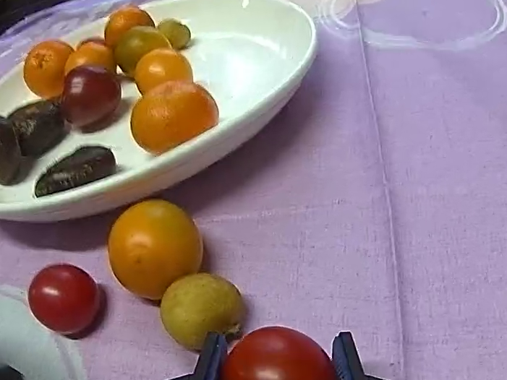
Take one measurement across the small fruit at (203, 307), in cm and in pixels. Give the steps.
Physical size ≈ 2.9 cm
Opposite edges: (163, 327), (239, 291)
Size in the image = √((239 - 163)² + (327 - 291)²) = 84 px
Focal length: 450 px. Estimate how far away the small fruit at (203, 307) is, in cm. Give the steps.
Distance = focal length × physical size / size in the image = 450 × 2.9 / 84 = 15.5 cm
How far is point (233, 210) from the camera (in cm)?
20.0
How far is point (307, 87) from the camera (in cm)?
25.4
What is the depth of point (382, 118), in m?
0.221
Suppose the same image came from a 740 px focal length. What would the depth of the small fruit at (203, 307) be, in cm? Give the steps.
Distance = focal length × physical size / size in the image = 740 × 2.9 / 84 = 25.5 cm
